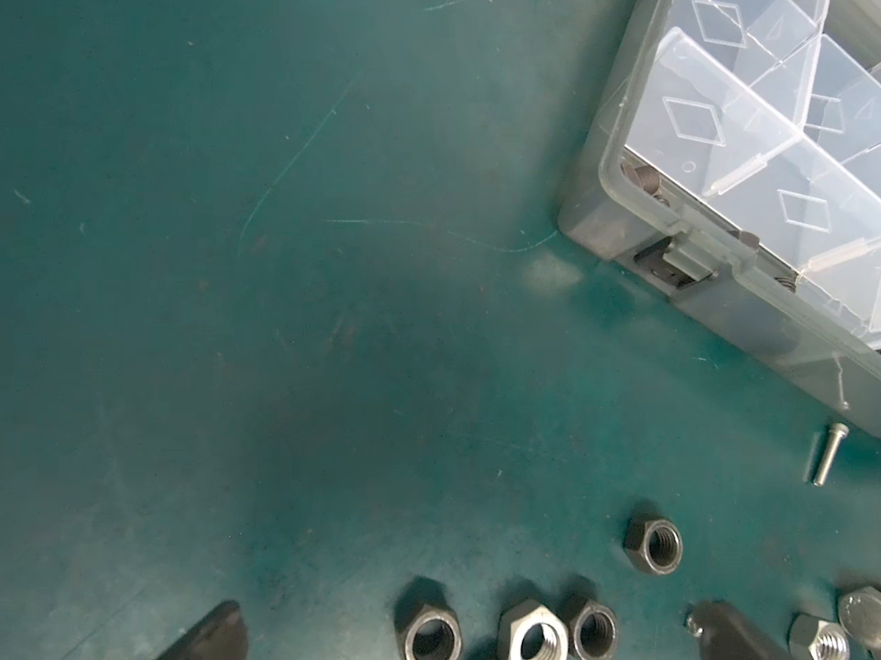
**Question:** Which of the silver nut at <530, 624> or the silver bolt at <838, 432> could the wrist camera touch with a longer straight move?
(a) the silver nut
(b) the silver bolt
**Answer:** (b) the silver bolt

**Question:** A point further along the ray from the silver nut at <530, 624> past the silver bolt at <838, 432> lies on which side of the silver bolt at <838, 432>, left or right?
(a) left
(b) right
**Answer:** (b) right

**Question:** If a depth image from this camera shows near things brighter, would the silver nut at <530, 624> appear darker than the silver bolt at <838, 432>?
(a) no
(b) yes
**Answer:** (a) no

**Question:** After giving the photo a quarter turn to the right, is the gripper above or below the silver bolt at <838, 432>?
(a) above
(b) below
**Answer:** (a) above

